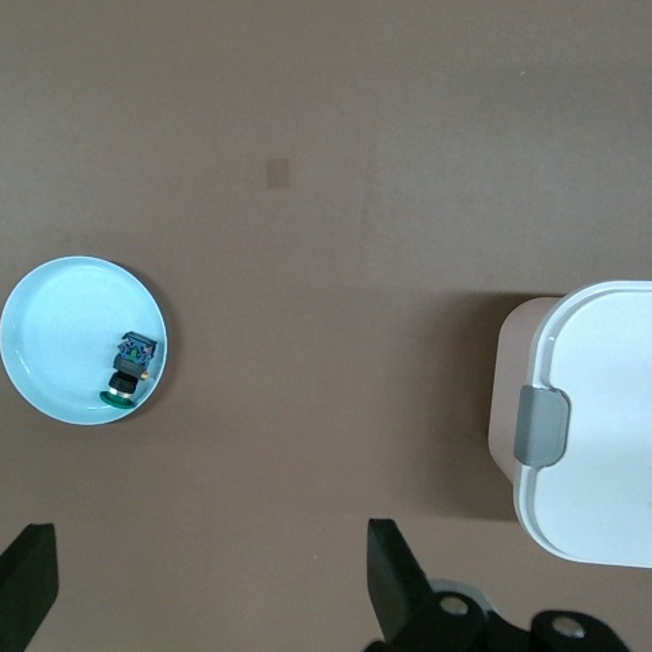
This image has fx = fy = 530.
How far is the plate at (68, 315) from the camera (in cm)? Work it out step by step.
Actual size ≈ 18.4 cm
Edges: (82, 257), (82, 424)
Apparent size = 424 - 257 = 167 px
Depth = focal length · actual size / apparent size = 530 · 18.4 / 167 = 58.4 cm
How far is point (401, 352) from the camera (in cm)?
57.2
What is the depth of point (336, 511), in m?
0.600
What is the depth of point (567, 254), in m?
0.549
